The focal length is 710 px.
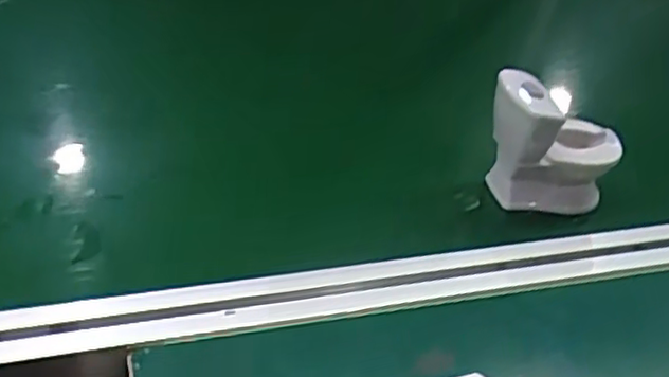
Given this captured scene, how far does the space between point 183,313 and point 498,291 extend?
20.4 cm

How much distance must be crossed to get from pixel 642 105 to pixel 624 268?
3.951 ft

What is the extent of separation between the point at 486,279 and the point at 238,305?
0.546ft

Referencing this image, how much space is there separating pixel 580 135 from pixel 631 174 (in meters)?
1.249

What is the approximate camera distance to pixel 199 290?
43.8 centimetres

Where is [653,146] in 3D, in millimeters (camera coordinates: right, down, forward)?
(730, -96, 1635)

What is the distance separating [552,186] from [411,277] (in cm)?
15.5

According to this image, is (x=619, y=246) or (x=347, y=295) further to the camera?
(x=619, y=246)

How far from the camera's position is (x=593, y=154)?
535mm

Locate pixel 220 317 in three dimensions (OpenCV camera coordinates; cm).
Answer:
(-6.8, 7.7, 42.7)

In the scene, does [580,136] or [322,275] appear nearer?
[322,275]

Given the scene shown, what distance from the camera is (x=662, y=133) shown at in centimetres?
161.0

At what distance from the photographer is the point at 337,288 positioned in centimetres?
45.6

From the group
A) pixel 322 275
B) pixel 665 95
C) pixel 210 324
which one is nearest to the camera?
pixel 210 324

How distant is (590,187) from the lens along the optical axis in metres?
0.558

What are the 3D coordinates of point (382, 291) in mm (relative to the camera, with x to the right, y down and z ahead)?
(31, 66, 460)

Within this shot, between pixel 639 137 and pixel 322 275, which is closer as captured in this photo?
pixel 322 275

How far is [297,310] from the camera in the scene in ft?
1.443

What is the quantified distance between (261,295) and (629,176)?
4.766 feet

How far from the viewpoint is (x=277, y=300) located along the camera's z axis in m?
0.446

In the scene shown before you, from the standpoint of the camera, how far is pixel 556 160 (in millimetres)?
528

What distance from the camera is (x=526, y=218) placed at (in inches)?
21.72

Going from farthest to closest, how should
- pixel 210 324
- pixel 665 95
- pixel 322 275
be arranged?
1. pixel 665 95
2. pixel 322 275
3. pixel 210 324
